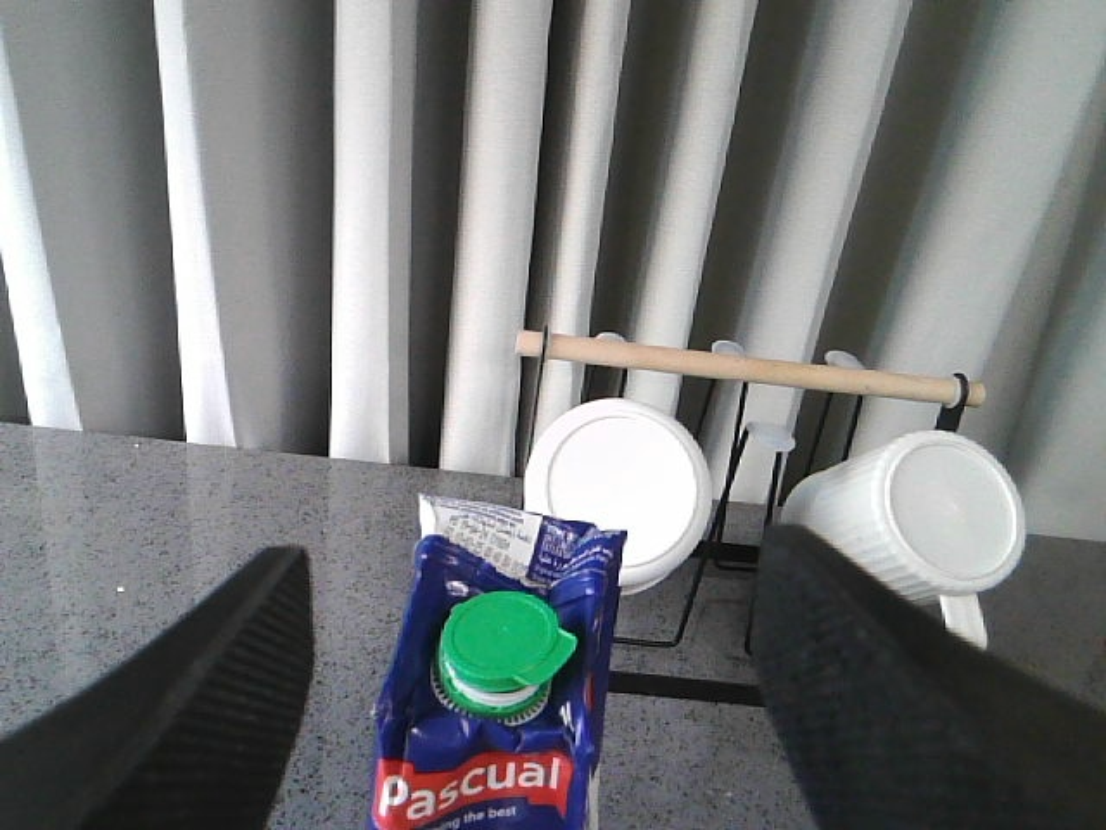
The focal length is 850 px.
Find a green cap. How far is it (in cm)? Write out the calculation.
Location: (505, 644)
Endpoints: (439, 652), (571, 652)
Span in pixels = 571 − 439 = 132 px
True span ≈ 3.4 cm
Distance = focal length × true span / span in pixels = 850 × 3.4 / 132 = 21.9 cm
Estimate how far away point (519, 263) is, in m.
0.57
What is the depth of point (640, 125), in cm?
54.3
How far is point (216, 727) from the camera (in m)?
0.08
